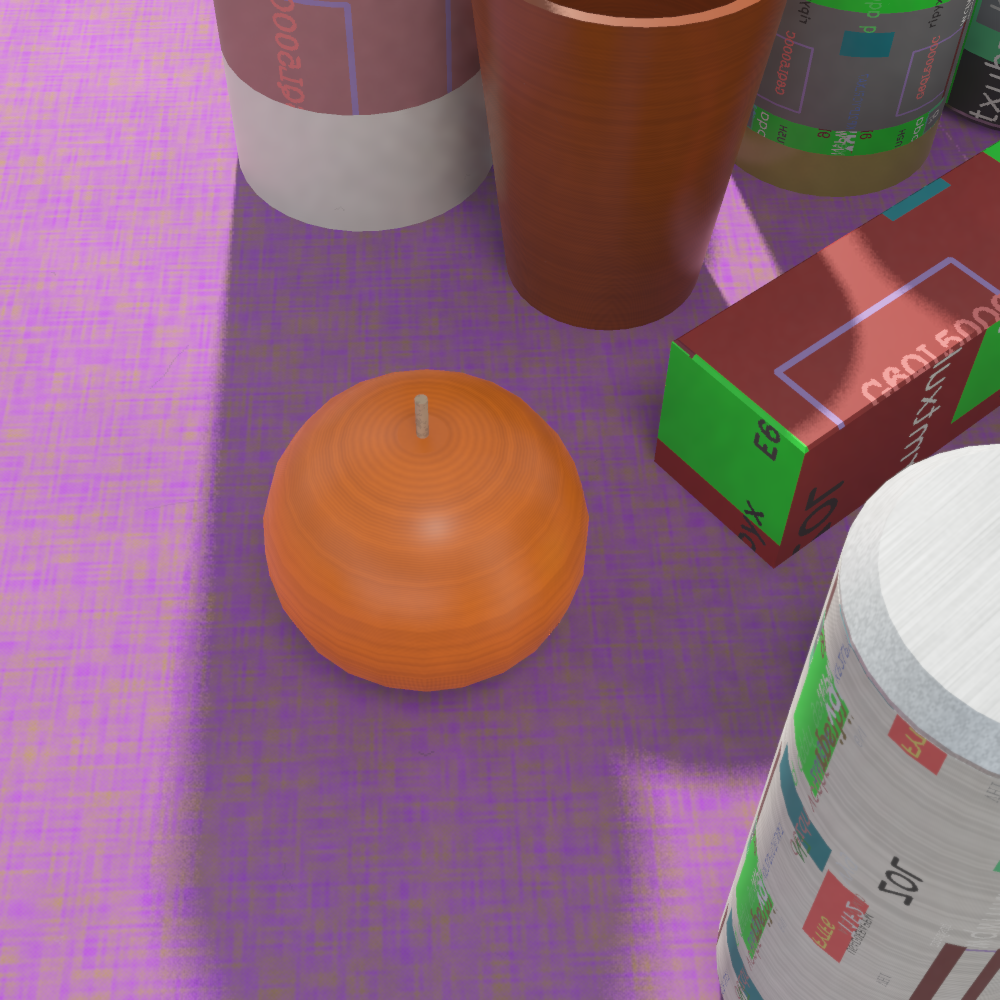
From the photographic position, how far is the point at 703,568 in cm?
35.3

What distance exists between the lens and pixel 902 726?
183 mm

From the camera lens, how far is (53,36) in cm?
47.5

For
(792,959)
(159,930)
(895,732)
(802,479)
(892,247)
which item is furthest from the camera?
(892,247)

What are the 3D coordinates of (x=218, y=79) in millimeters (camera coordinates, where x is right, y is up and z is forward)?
(-86, 129, 462)

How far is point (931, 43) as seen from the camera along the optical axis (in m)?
0.397

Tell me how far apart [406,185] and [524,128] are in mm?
70

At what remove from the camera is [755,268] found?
41.4 centimetres

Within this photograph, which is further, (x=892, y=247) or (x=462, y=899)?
(x=892, y=247)

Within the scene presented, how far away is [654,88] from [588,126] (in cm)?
1.8

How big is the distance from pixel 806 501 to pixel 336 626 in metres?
0.111

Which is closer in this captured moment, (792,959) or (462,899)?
(792,959)

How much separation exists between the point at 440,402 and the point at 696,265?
12.1 centimetres

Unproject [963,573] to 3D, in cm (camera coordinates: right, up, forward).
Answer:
(5.8, -0.9, 18.9)

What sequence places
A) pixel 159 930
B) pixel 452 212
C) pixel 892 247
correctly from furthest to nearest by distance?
1. pixel 452 212
2. pixel 892 247
3. pixel 159 930

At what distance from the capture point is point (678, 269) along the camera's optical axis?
387 millimetres

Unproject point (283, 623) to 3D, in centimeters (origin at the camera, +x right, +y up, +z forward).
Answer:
(-4.9, -2.8, 34.2)

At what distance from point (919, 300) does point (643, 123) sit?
75 mm

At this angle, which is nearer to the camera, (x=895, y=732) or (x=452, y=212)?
(x=895, y=732)

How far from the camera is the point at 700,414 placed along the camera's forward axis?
34.3 centimetres

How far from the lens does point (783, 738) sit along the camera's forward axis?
230mm

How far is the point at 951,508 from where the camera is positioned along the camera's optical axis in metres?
0.195

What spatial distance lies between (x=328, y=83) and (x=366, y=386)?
0.111 meters
